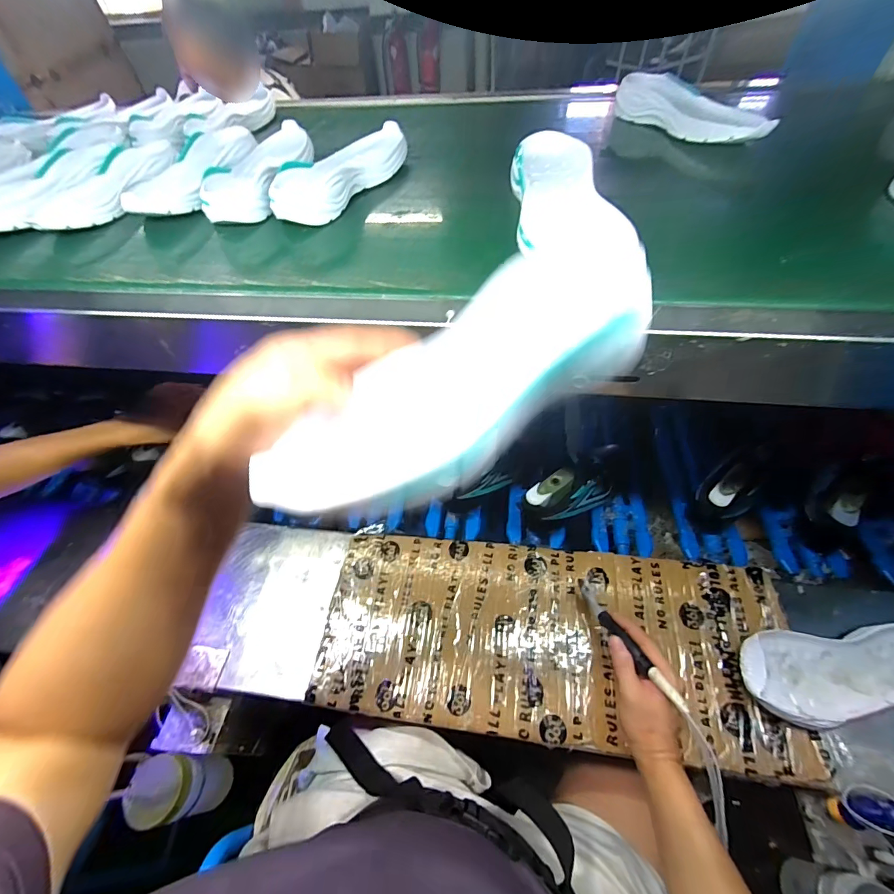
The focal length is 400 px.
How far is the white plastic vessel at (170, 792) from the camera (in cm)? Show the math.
Opposite edges: (121, 802), (233, 768)
True size ≈ 16.2 cm
Size in the image = sqrt((233 - 121)^2 + (802 - 768)^2) = 117 px
Depth = focal length * true size / size in the image = 400 * 16.2 / 117 = 55.4 cm
